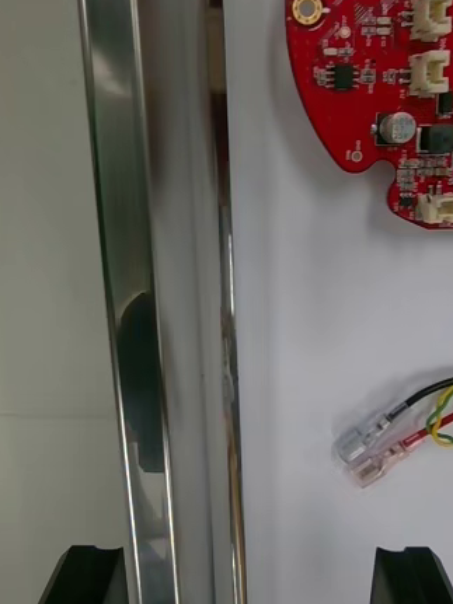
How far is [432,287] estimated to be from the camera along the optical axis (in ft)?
0.448

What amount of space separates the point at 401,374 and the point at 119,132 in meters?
0.092

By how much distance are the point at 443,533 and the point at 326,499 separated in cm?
3.5

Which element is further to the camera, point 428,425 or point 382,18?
point 428,425

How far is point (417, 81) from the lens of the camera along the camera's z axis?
0.361 feet

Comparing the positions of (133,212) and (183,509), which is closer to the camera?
(133,212)

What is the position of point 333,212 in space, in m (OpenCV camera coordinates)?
(0.026, -0.022, 0.134)

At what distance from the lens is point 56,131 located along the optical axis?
13.7cm

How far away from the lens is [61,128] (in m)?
0.137

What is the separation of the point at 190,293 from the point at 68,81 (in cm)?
5.9

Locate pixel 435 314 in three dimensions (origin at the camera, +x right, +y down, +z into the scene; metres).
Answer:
(0.053, 0.003, 0.138)

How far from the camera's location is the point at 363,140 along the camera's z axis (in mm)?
116

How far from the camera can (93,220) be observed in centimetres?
14.3

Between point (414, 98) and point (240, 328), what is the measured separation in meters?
0.069

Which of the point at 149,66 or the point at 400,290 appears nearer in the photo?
the point at 149,66

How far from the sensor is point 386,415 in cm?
14.5

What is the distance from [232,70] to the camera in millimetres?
128
